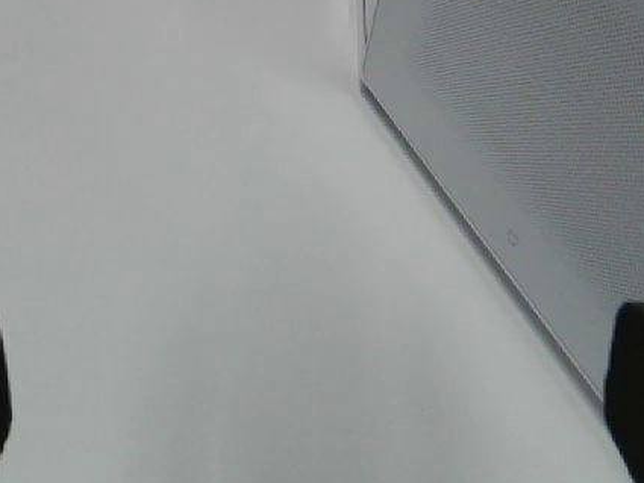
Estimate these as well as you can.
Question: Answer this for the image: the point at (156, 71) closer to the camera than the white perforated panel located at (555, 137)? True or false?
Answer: false

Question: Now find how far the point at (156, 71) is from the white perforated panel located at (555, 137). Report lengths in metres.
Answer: The real-world distance between the white perforated panel located at (555, 137) and the point at (156, 71) is approximately 0.278 m.

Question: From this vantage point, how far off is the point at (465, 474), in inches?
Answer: Along the camera's viewing axis, the point at (465, 474) is 14.3 in out.

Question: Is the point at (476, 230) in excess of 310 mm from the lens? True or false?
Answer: true

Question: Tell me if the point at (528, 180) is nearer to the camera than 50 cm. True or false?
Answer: true

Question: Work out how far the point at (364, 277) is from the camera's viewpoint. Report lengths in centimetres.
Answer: In camera coordinates, the point at (364, 277) has a depth of 42.6 cm.

